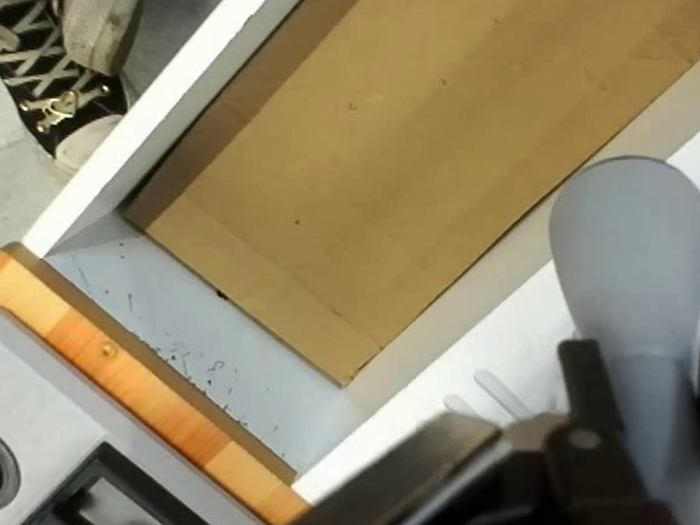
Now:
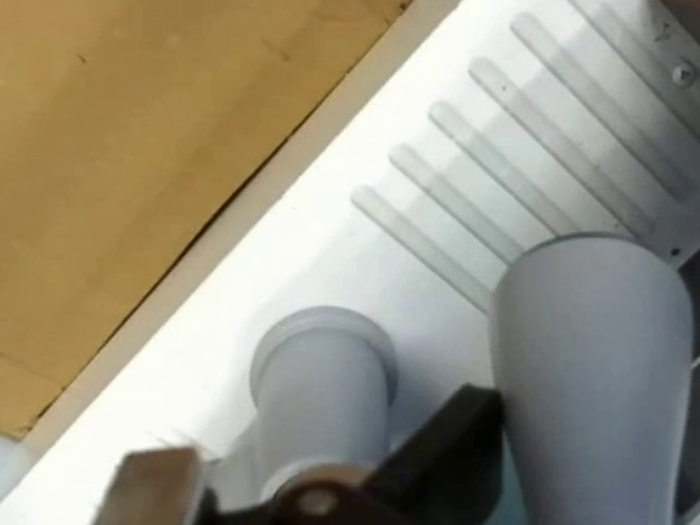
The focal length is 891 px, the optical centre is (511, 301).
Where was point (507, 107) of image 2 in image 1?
out of view
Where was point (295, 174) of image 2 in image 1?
hidden
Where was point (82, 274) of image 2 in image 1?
[413, 254]
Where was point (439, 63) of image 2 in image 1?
out of view
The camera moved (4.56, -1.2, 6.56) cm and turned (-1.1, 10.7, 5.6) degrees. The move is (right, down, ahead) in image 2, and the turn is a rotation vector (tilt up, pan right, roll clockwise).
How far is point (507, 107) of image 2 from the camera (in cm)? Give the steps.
Same point in image 1: out of view, so can't triangulate
Depth by eye ~ 28.2 cm
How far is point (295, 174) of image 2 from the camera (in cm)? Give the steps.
Same point in image 1: hidden, so can't triangulate
Depth by eye ~ 29.7 cm
